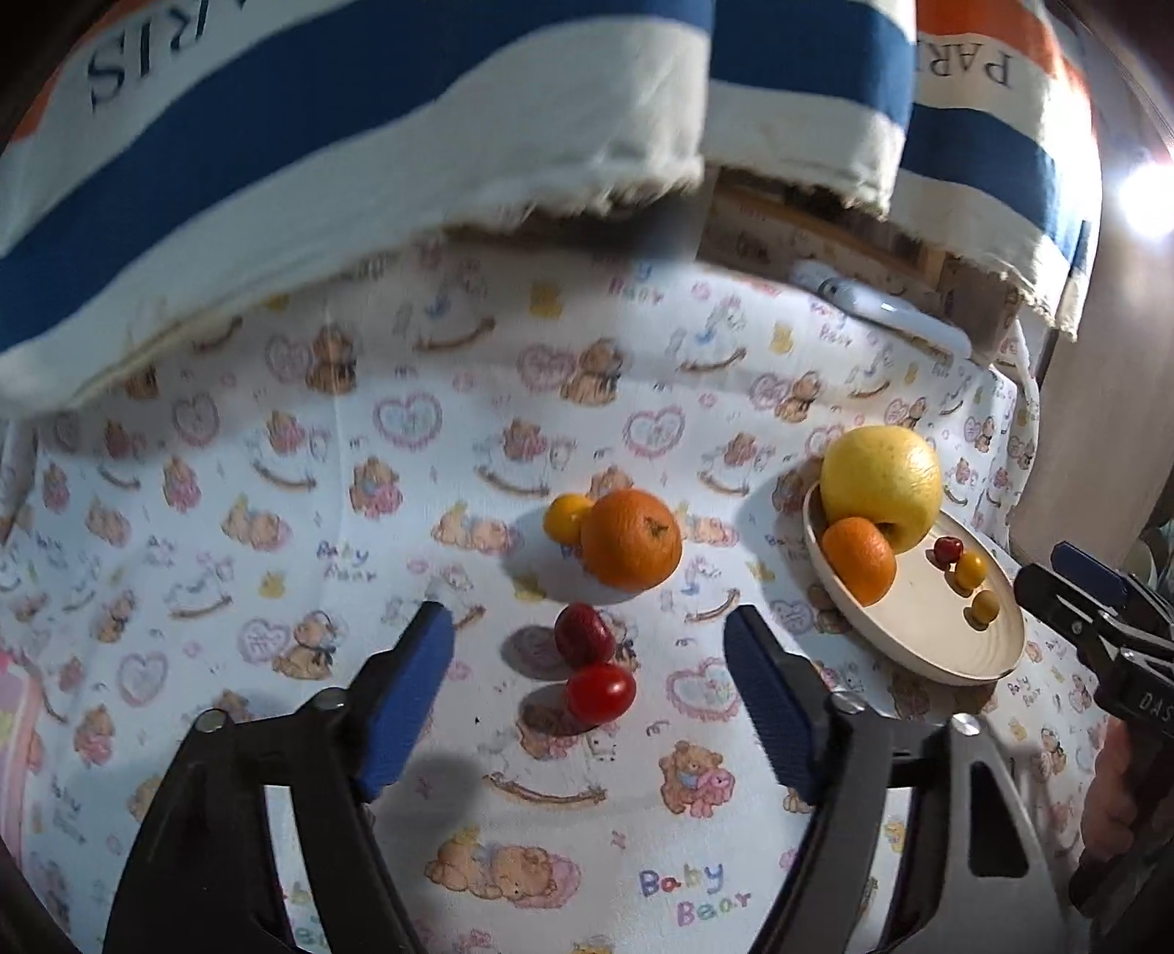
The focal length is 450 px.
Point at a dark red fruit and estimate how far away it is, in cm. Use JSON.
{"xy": [585, 641], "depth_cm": 17.0}
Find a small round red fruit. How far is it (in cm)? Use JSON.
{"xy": [601, 690], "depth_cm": 15.2}
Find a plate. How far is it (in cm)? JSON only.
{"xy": [915, 624], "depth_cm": 21.2}
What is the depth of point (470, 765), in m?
0.137
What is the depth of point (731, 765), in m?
0.147
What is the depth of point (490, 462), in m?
0.236
